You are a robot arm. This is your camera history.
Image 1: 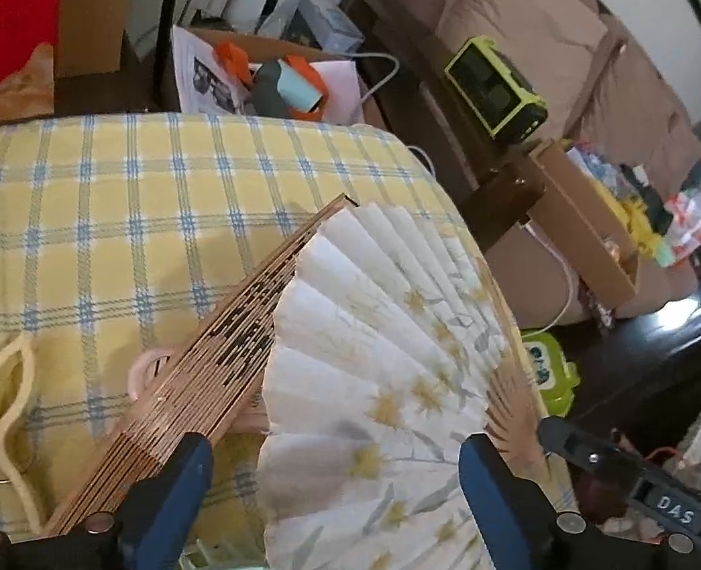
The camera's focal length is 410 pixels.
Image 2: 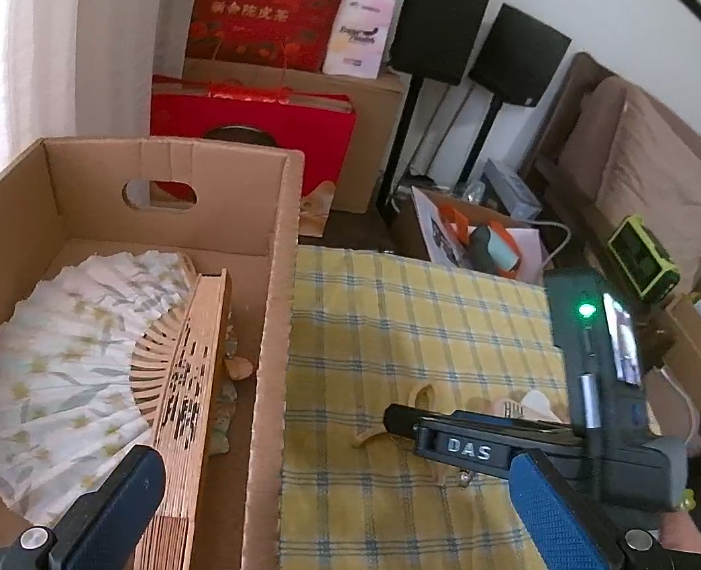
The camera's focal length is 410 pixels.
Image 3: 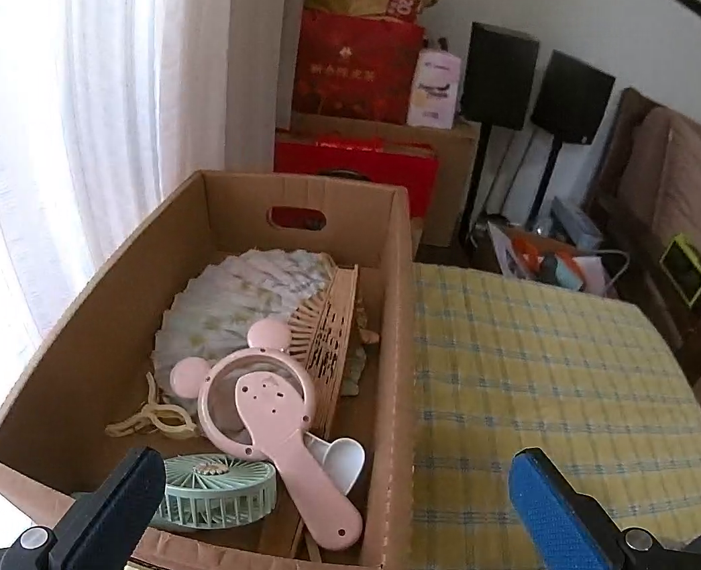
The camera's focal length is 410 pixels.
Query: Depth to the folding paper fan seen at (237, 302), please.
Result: 40.2 centimetres
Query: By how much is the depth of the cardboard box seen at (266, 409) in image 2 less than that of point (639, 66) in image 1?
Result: 85.9 centimetres
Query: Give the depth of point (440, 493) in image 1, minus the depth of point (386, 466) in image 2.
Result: -10.7 centimetres
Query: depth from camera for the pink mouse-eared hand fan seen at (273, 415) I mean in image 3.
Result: 26.3 centimetres
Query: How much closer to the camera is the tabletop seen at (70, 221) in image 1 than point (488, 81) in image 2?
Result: 67.5 centimetres
